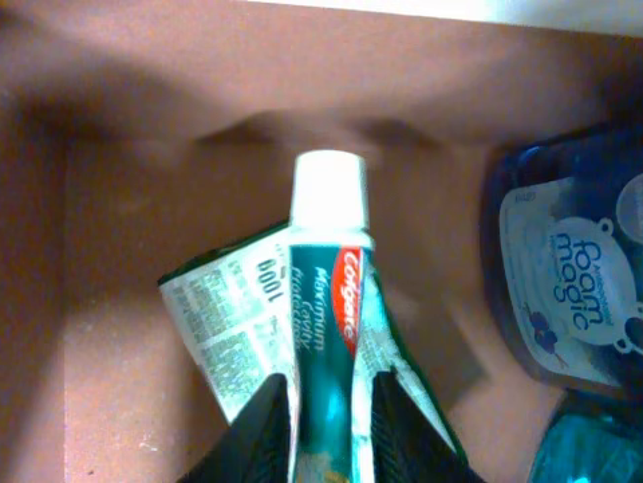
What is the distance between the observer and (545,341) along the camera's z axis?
0.127 m

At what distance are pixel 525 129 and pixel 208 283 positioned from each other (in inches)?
4.28

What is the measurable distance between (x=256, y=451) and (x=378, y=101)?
0.281 ft

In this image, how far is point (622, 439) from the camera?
13.4 centimetres

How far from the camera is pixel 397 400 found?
0.078 meters

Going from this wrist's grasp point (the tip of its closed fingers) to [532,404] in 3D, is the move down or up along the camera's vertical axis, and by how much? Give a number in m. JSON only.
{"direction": "down", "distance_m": 0.026}

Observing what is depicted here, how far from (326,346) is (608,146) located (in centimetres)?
8.2

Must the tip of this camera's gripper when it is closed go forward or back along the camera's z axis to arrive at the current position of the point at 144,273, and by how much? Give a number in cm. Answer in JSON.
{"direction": "forward", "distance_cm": 4.3}

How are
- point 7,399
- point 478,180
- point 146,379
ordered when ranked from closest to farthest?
point 7,399 → point 146,379 → point 478,180

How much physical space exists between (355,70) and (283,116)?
33 mm

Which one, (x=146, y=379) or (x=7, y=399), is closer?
(x=7, y=399)

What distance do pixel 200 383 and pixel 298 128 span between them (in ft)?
0.279

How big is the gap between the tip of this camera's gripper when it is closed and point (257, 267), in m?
0.037

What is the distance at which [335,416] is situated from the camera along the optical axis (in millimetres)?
85

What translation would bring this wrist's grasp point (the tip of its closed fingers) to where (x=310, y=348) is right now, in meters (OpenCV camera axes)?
(-0.004, -0.013, -0.008)

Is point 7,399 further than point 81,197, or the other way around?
point 81,197

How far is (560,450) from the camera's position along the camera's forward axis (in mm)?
148

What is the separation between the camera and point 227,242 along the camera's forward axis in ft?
0.467

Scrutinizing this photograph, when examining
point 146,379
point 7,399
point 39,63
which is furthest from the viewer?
point 146,379

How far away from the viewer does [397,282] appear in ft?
0.495

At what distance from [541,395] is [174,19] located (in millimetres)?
164

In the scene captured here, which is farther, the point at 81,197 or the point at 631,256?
the point at 81,197

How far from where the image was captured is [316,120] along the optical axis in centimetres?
12.5

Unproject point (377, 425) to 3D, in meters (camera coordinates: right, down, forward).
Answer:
(0.011, 0.036, 0.084)

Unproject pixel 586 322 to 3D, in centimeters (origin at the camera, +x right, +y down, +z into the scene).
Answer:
(6.7, 2.1, 10.8)

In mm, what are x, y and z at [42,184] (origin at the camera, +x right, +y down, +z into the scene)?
(-77, -16, 122)

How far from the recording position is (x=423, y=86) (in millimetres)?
102
